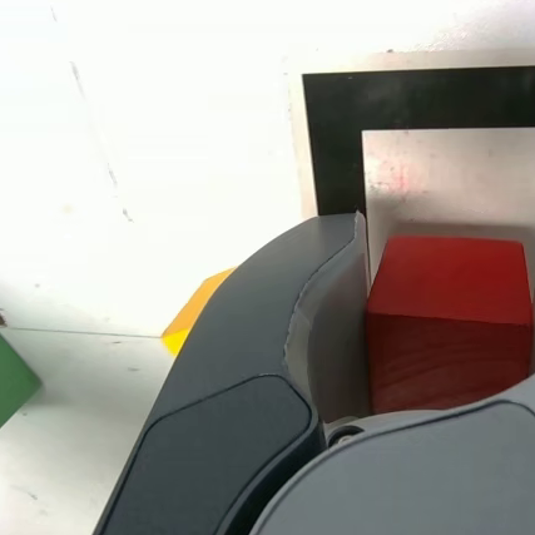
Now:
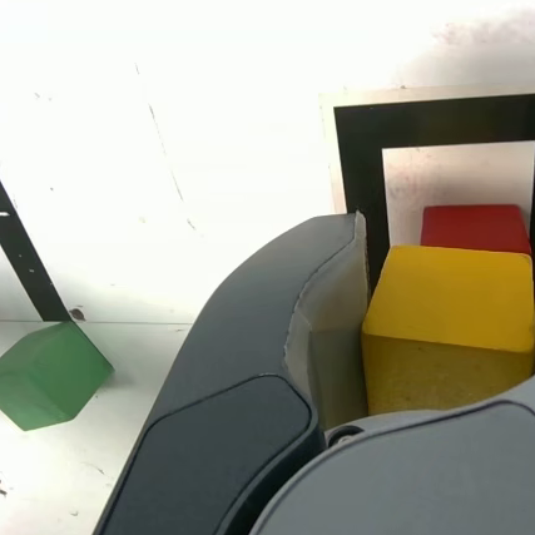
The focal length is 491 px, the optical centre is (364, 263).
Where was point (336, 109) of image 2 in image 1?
[305, 77]
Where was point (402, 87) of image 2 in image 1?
[390, 50]
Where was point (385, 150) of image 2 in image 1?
[366, 134]
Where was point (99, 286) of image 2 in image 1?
[21, 286]
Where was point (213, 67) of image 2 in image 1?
[151, 16]
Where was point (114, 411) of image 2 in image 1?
[46, 430]
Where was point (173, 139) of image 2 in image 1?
[103, 109]
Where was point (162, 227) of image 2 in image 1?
[93, 218]
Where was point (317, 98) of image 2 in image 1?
[281, 62]
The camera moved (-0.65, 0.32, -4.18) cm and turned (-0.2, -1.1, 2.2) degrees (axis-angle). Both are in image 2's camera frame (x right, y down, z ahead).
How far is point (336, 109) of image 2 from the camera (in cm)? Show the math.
In image 1: (305, 77)
Lens distortion: small
Without the rotation = (305, 77) rotated by (0.2, 1.1, -2.2) degrees = (307, 78)
Parallax in y = 78 - 109 = -31 px
Pixels from centre = 78 - 263 = -185 px
Depth = (focal length · move down - pixels from centre · move ahead) / parallax = (491 · 0.32 - (-185) · (-4.18)) / (-31) = (157.12 - 773.3) / (-31) = -616.18 / (-31) = 19.9 cm
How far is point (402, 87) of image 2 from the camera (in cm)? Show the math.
In image 1: (390, 50)
Lens distortion: small
Without the rotation = (390, 50) rotated by (0.2, 1.1, -2.2) degrees = (391, 47)
Parallax in y = 47 - 87 = -40 px
Pixels from centre = 47 - 263 = -216 px
Depth = (focal length · move down - pixels from centre · move ahead) / parallax = (491 · 0.32 - (-216) · (-4.18)) / (-40) = (157.12 - 902.88) / (-40) = -745.76 / (-40) = 18.6 cm
